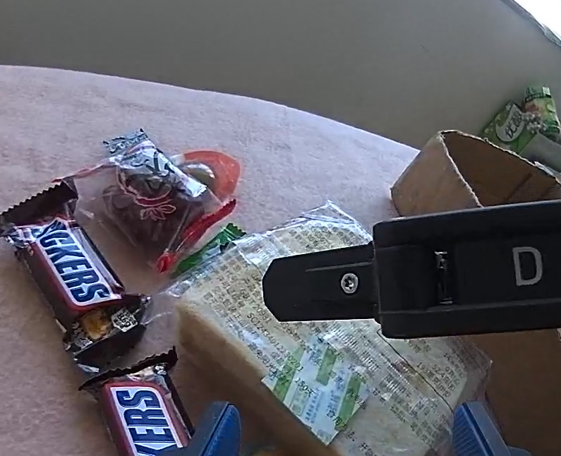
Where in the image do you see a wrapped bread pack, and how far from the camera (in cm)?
(334, 363), 14.0 cm

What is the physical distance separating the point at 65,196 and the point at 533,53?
0.908 m

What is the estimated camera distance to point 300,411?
128 millimetres

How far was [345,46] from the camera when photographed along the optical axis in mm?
704

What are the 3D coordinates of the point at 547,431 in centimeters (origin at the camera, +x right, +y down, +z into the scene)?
(12.4, 9.3, 15.9)

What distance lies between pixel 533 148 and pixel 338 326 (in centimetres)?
85.1

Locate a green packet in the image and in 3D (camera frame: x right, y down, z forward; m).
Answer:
(524, 121), at (0.497, -0.244, 0.790)

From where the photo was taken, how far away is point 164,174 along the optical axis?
0.586 feet

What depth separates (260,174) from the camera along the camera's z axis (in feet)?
0.846

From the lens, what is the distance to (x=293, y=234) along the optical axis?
0.553ft

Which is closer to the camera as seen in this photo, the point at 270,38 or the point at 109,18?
the point at 109,18

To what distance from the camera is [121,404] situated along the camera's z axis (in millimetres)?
124

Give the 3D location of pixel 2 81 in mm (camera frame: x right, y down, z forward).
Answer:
(-183, -101, 230)

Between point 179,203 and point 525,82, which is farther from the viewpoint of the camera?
point 525,82

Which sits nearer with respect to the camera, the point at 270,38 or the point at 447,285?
the point at 447,285

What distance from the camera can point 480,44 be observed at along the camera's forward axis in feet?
2.393

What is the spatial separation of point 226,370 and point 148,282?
64 millimetres

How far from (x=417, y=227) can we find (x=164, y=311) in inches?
5.20

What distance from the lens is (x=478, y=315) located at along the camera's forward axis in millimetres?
60
